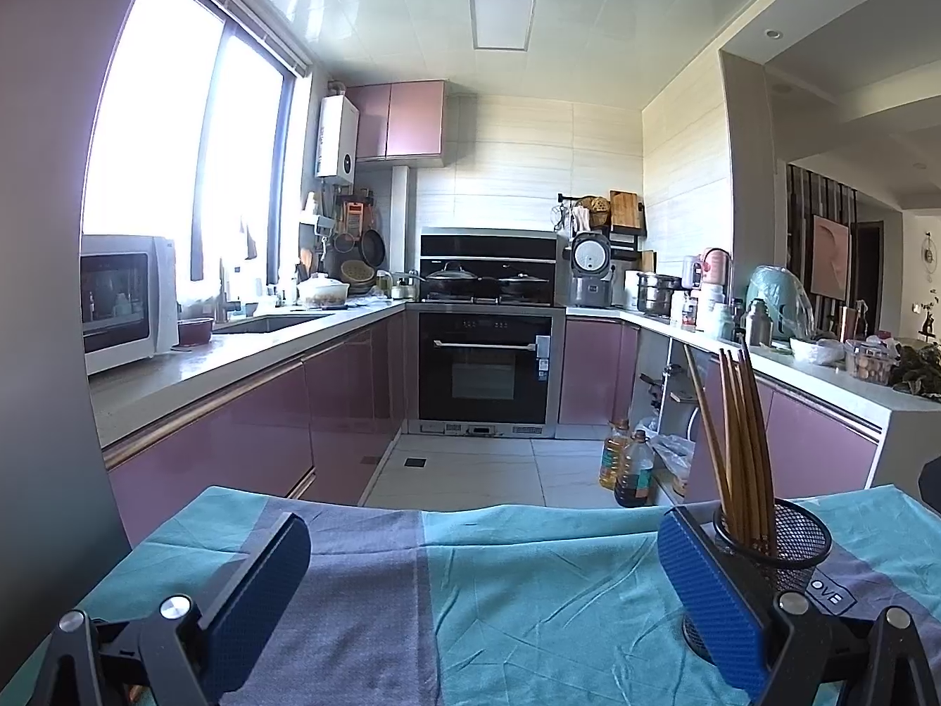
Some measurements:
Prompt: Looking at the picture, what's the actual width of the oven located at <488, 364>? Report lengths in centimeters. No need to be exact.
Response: 78 cm

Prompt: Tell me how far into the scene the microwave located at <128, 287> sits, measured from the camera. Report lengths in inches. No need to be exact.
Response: 22 in

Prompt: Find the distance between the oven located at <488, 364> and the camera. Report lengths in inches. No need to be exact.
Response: 94 in

